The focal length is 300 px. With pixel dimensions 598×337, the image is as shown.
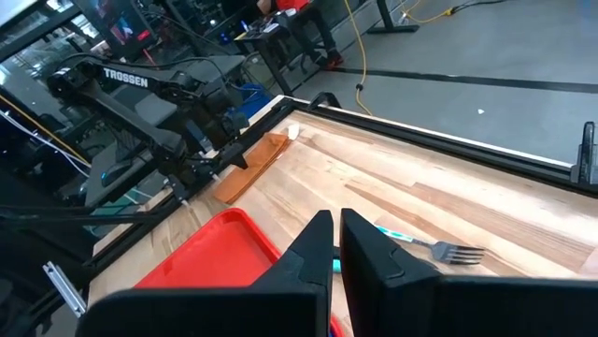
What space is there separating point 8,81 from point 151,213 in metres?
3.24

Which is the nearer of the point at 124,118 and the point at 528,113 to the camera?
the point at 124,118

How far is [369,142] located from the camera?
2.062 ft

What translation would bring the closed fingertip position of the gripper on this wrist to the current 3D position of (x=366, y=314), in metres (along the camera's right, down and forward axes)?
(0.004, 0.015, -0.040)

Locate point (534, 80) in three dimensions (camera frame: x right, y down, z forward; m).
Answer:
(1.351, -0.515, 1.753)

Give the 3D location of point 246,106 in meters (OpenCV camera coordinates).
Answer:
(-0.594, -0.635, 3.107)

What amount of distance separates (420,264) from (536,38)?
2646 mm

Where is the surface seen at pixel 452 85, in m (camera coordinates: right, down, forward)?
(1.033, -0.573, 2.093)

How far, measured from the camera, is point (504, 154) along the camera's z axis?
1.426 feet

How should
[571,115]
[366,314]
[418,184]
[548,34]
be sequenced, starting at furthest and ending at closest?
1. [548,34]
2. [571,115]
3. [418,184]
4. [366,314]

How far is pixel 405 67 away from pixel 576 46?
1107 millimetres

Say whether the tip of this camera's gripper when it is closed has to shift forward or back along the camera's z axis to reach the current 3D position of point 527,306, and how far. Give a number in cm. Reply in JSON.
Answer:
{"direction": "back", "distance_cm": 7.5}

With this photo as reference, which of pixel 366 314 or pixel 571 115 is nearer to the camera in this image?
pixel 366 314

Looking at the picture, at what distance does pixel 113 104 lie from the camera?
703 millimetres

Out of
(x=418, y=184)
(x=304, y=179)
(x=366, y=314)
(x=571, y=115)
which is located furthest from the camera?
(x=571, y=115)

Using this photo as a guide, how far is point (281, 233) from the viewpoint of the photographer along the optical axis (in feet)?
1.84

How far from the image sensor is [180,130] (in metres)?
1.08

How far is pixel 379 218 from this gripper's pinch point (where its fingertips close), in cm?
38.8

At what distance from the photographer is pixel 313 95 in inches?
123.49

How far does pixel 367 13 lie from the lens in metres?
3.58

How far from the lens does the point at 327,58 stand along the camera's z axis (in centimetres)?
338.4

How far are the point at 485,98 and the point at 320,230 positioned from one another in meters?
2.12

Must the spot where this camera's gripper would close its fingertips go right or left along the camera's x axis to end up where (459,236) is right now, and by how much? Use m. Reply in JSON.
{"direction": "right", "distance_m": 0.192}

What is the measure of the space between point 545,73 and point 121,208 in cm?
226.7

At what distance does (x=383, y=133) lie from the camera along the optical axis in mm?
623

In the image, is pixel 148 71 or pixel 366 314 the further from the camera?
pixel 148 71

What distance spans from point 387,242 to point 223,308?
0.169ft
